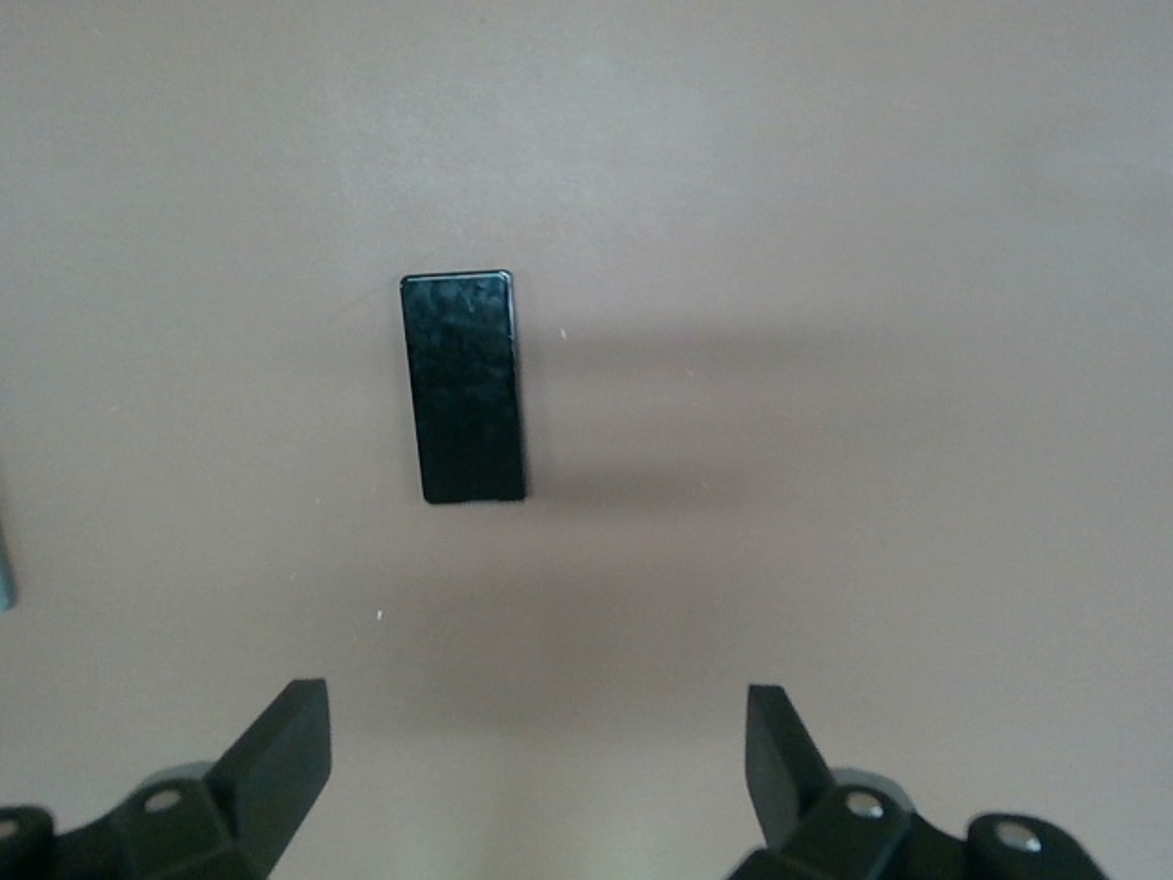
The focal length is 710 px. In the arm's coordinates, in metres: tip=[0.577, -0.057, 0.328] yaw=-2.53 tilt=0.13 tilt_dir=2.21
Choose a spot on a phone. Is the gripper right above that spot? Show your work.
Phone: pixel (459, 316)
Where the gripper would land: (568, 410)
Offset right in the image ≈ -0.069 m
Offset up in the image ≈ 0.064 m
Image right, in the arm's axes = (cos(yaw), sin(yaw)) = (cos(-2.53), sin(-2.53)) = (-0.819, -0.574)
Image up, in the arm's axes = (-sin(yaw), cos(yaw)) = (0.574, -0.819)
Move = offset right × image right + offset up × image up = -0.069 × (-0.819, -0.574) + 0.064 × (0.574, -0.819) = (0.093, -0.013) m
Goal = tip + move = (0.577, -0.057) + (0.093, -0.013) = (0.670, -0.070) m
Length of the move = √(0.093² + (-0.013)²) = 0.094 m
Lined up (within 0.02 m)? 0.094 ≥ 0.02, so no
